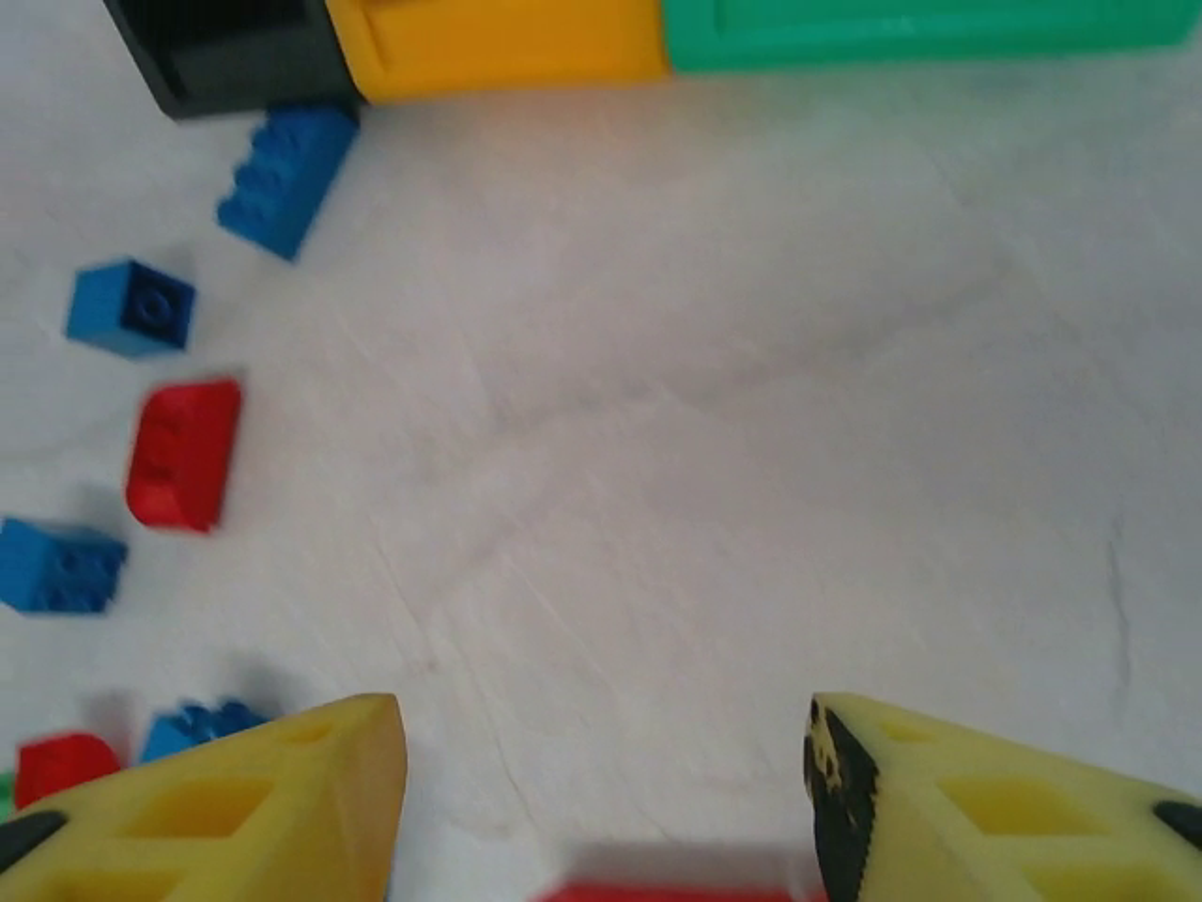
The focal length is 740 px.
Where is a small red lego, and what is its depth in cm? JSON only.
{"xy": [190, 421], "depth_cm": 28.2}
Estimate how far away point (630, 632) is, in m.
0.209
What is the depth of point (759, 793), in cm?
18.6
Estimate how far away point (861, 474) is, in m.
0.191
